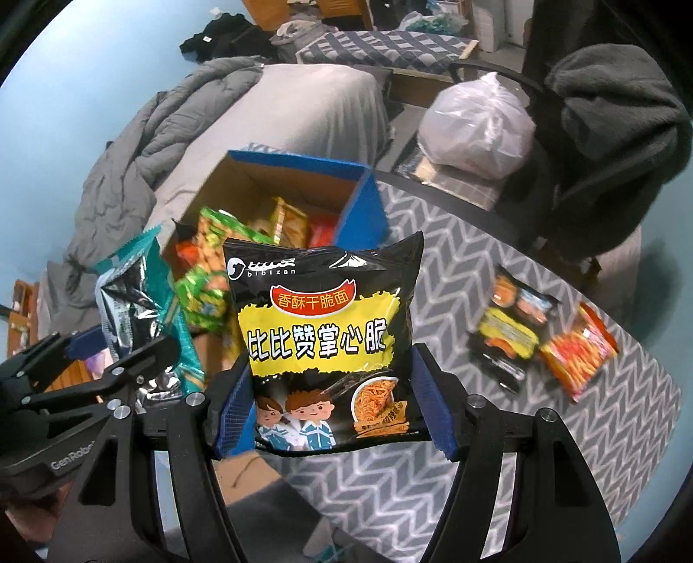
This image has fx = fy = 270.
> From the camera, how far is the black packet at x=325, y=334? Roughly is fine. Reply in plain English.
10 cm.
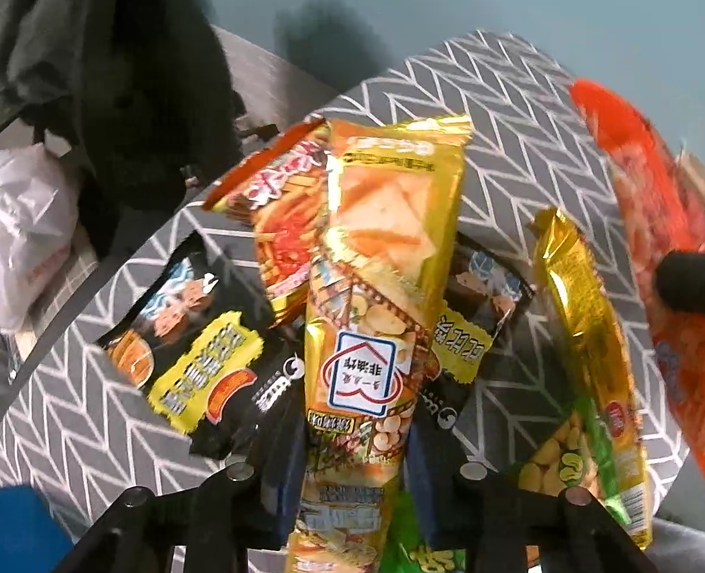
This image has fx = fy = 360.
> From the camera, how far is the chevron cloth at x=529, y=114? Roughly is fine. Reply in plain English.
24 cm.
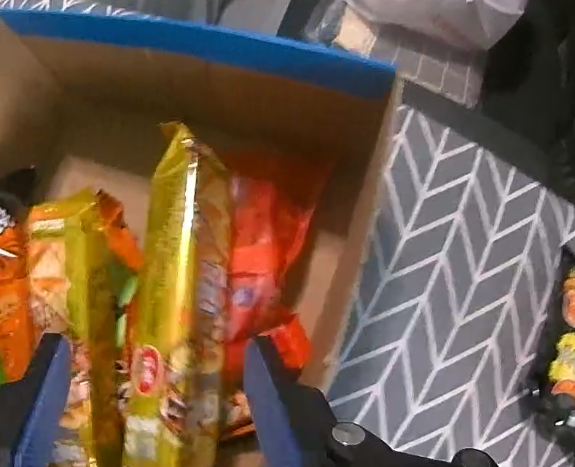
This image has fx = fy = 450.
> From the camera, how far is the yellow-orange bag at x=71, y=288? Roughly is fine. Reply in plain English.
19 cm.
